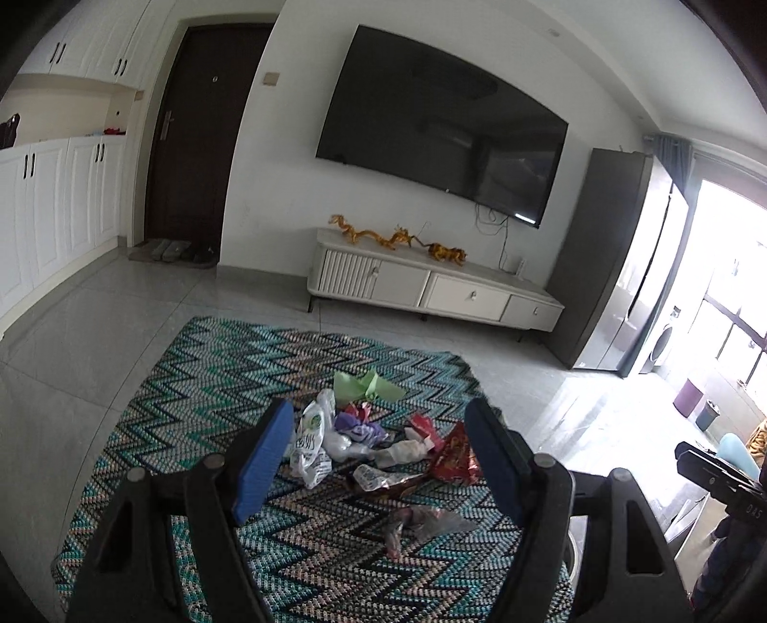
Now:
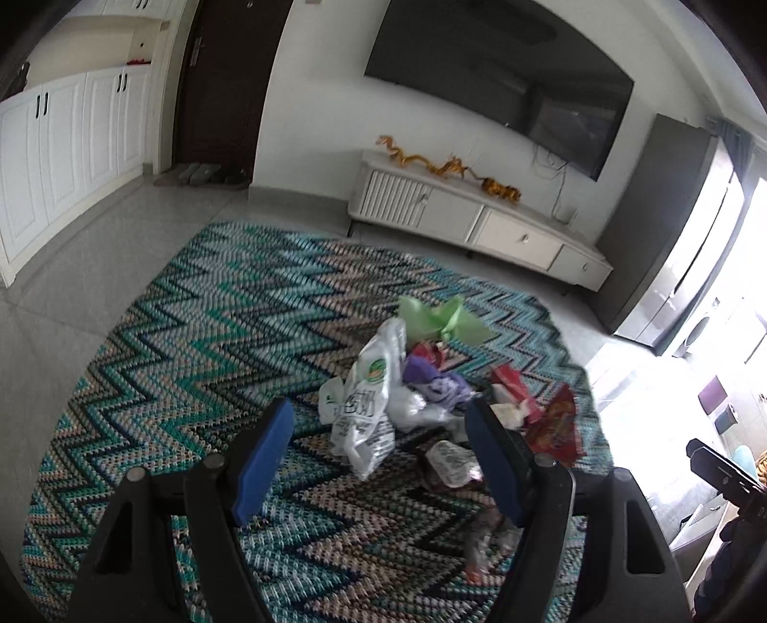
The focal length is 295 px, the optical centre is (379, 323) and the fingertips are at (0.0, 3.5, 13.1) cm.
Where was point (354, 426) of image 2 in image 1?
[302, 455]
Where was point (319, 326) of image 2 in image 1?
[280, 396]
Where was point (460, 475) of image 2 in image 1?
[373, 484]
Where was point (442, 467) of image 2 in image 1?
[361, 480]
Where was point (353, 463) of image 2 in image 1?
[305, 480]
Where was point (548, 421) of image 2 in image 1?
[451, 450]
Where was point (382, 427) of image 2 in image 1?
[322, 457]
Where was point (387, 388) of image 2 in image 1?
[322, 432]
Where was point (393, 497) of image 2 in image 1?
[333, 504]
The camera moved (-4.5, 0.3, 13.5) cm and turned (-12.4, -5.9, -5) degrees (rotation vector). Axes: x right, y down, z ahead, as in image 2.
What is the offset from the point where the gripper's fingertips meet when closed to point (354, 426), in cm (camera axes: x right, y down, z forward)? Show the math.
Match in image 1: (302, 455)
Lens distortion: too large to triangulate
Depth by eye ≈ 19.0 cm
Right of the camera ≈ -1.7 cm
Down from the camera ≈ 6.9 cm
From the fingertips = (right, down, depth) - fingertips = (-1.7, 6.9, 19.0) - (0.0, 3.5, 13.1) = (-1.7, 3.4, 5.9) cm
Is that point where the fingertips would close? no
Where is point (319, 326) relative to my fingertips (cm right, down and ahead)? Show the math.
Match in image 1: (280, 396)
Lens distortion: small
Without the rotation = (280, 396) rotated by (12.4, 5.9, 5) degrees = (312, 323)
Parallax in x = 312 - 319 = -7 px, too small to triangulate
Depth by eye ≈ 29.8 cm
Right of the camera = (x - centre x) · depth / focal length = (319 - 379) · 29.8 / 295 = -6.1 cm
Down from the camera = (y - centre y) · depth / focal length = (326 - 323) · 29.8 / 295 = 0.3 cm
From the fingertips = (right, down, depth) - fingertips = (-6.1, 0.3, 29.8) - (0.0, 3.5, 13.1) = (-6.1, -3.2, 16.7) cm
Is that point where the fingertips would close? no
